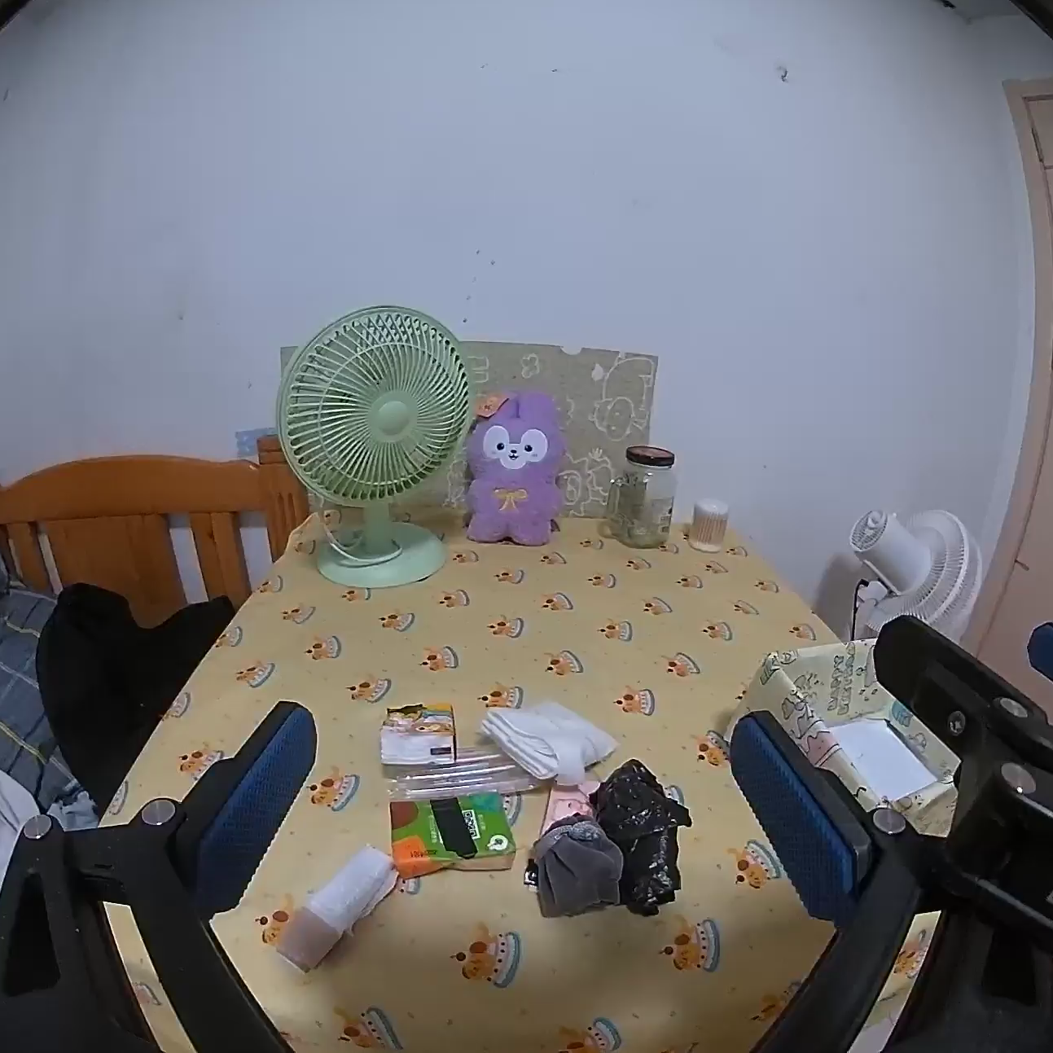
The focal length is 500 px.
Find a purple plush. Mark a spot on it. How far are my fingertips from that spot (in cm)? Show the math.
Where the fingertips would meet: pixel (519, 695), depth ≈ 13.1 cm
Purple plush: pixel (511, 465), depth ≈ 68.8 cm
Forward = object depth - fingertip depth = 68.8 - 13.1 = 55.7 cm
Right of the fingertips ≈ -1.2 cm
Down from the fingertips ≈ -17.2 cm
Distance = √(forward² + right² + down²) = √(55.7² + (-1.2)² + (-17.2)²) = 58.3 cm
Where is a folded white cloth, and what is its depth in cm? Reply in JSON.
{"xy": [548, 737], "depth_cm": 31.2}
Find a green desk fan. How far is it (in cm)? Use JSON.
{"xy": [370, 442], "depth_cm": 47.4}
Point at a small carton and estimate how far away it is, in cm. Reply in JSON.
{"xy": [420, 730], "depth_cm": 32.2}
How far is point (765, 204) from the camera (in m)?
0.607
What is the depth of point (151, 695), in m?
0.663
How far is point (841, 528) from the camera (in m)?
0.870
